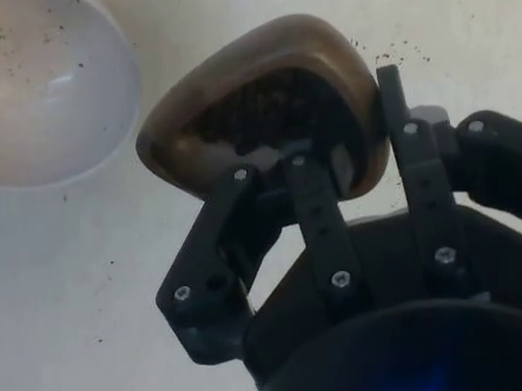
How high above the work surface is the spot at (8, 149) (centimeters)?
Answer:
3.3 cm.
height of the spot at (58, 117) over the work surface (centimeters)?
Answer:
1.7 cm.
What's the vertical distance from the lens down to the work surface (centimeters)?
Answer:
36.0 cm.
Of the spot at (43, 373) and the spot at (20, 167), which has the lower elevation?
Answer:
The spot at (43, 373).
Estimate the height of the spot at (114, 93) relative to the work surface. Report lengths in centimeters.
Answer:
3.0 cm.
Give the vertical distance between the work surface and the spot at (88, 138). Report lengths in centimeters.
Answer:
3.8 cm.
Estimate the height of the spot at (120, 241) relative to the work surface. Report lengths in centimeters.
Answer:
0.0 cm.
